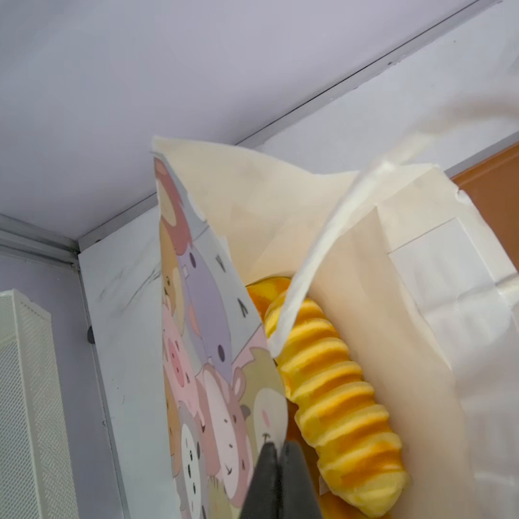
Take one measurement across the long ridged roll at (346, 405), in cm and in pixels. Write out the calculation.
Real size ≈ 5.4 cm
Opposite edges: (299, 428), (374, 393)
Size in the image = √((374 − 299)² + (428 − 393)²) = 83 px
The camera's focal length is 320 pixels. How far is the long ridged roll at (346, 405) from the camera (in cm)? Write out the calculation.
Depth = focal length × real size ÷ size in the image = 320 × 5.4 ÷ 83 = 20.8 cm
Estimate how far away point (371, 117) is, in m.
0.377
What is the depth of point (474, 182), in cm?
32.7
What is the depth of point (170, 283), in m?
0.157
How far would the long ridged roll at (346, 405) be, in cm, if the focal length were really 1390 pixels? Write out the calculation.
Depth = focal length × real size ÷ size in the image = 1390 × 5.4 ÷ 83 = 90.4 cm
